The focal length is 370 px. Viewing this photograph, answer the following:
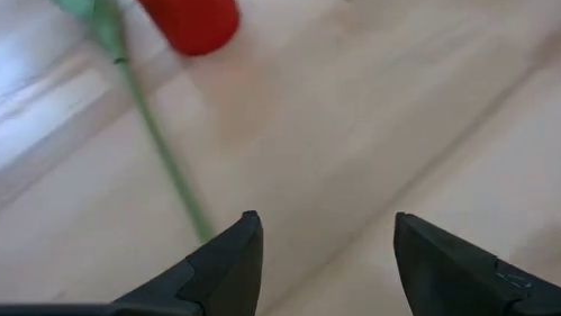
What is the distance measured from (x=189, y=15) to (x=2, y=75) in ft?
0.473

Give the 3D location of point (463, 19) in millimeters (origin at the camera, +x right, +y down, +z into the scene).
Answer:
(109, -82, 211)

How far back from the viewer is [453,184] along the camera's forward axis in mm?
180

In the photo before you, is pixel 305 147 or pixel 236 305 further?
pixel 305 147

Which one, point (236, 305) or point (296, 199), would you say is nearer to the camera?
point (236, 305)

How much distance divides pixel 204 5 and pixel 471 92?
0.153 metres

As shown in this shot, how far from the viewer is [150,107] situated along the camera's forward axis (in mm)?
222

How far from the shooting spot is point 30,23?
260 mm

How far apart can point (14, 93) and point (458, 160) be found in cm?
27.3

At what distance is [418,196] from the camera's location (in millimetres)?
181

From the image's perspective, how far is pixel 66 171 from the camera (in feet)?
0.708

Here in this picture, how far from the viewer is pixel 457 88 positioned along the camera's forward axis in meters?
0.197

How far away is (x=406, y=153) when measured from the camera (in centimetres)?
18.9

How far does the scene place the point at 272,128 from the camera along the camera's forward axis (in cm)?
20.6

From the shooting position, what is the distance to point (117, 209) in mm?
203

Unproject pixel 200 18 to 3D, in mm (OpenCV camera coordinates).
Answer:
(-44, -77, 205)

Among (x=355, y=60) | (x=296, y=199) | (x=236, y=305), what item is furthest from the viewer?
(x=355, y=60)

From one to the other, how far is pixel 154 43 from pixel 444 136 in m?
0.186

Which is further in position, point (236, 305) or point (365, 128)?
point (365, 128)

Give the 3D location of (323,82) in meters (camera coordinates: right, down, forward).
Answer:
(0.025, -0.043, 0.211)

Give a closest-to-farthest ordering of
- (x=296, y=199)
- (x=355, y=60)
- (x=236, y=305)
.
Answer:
(x=236, y=305) < (x=296, y=199) < (x=355, y=60)

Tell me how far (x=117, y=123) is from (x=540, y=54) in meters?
0.247

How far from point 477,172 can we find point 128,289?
0.615 feet
